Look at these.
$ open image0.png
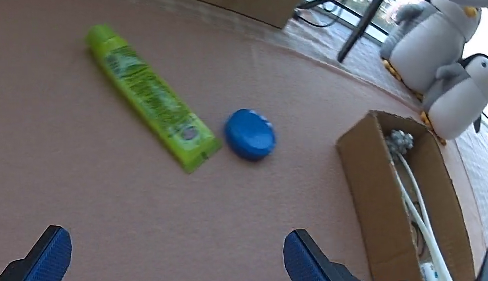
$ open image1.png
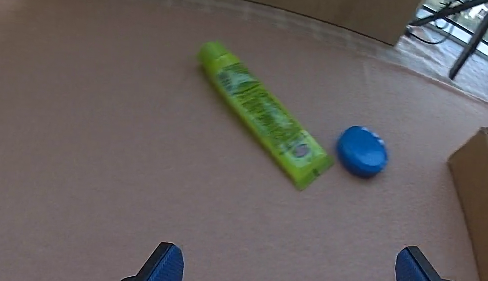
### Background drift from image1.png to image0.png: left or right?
left

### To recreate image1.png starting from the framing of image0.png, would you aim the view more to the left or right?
left

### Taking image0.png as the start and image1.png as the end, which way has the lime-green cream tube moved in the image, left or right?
right

